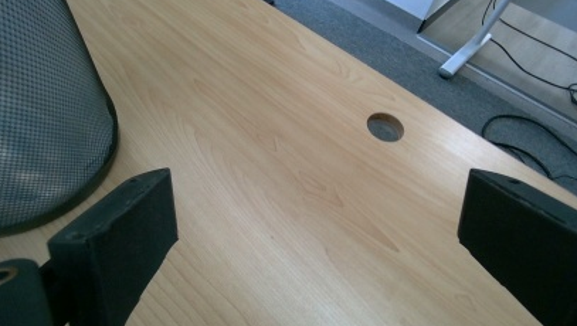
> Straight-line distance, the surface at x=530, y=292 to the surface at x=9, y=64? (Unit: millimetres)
roughly 282 mm
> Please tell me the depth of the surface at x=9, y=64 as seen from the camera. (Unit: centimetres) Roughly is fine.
I'd estimate 20 cm.
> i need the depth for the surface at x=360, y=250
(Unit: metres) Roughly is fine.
Estimated at 0.31 m.
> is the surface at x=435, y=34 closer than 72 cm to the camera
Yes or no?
No
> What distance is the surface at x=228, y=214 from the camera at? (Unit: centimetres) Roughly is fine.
The depth is 31 cm.
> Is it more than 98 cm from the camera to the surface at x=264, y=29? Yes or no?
No
